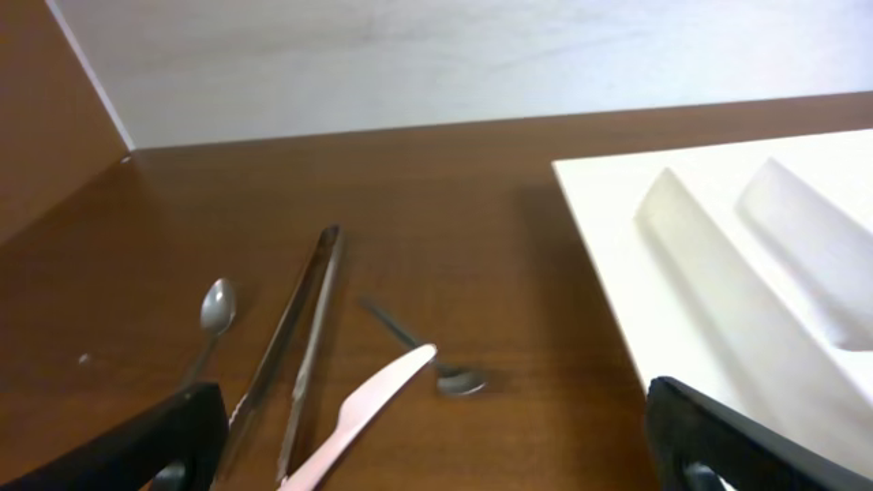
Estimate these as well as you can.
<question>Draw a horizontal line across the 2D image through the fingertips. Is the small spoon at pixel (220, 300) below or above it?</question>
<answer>In the 2D image, the small spoon at pixel (220, 300) is above the fingertips.</answer>
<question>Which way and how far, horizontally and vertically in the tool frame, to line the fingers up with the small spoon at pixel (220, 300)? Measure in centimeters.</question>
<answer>The sideways and vertical offset from the gripper's axis to the small spoon at pixel (220, 300) is 16.9 centimeters to the left and 11.6 centimeters down.</answer>
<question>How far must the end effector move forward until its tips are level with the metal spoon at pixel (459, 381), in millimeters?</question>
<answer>The metal spoon at pixel (459, 381) is 146 millimeters ahead.</answer>
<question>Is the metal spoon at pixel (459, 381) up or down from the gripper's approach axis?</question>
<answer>To aim directly at the metal spoon at pixel (459, 381), the end effector must shift, in its own frame, down.</answer>
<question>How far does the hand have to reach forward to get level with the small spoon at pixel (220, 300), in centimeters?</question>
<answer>That'd be 21.9 centimeters.</answer>
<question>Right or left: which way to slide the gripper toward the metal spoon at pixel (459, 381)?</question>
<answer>Right, I think.</answer>
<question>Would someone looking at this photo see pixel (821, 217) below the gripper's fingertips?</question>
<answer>No.</answer>
